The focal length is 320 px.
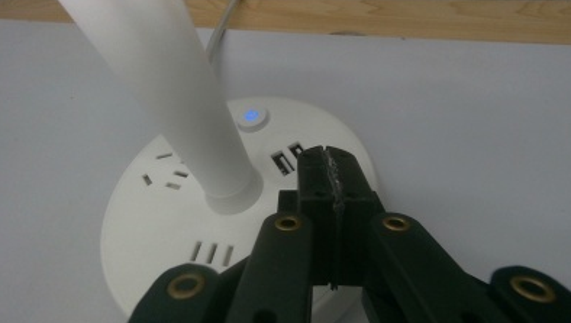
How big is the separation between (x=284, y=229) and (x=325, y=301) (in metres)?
0.029

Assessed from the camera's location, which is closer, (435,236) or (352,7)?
(435,236)

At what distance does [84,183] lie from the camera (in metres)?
0.188

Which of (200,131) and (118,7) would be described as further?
(200,131)

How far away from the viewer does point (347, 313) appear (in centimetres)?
10.7

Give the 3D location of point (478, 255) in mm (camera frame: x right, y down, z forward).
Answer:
(79, 39, 127)

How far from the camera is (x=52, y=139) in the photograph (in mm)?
217

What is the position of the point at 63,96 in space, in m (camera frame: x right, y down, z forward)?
(-0.174, -0.051, 0.248)

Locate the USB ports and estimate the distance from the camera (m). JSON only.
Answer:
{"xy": [287, 157], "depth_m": 0.136}

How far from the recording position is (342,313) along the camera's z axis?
0.342 feet

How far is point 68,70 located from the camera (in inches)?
10.67

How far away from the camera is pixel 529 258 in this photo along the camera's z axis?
0.123 metres

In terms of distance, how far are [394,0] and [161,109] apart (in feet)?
0.959

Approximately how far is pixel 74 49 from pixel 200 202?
0.848ft

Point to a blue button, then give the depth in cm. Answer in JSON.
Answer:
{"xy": [252, 116], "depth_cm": 15.2}

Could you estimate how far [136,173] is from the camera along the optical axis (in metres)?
0.145

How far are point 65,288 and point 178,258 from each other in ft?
0.246

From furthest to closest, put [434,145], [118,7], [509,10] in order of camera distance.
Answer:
1. [509,10]
2. [434,145]
3. [118,7]

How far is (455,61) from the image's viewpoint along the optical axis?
19.9 cm
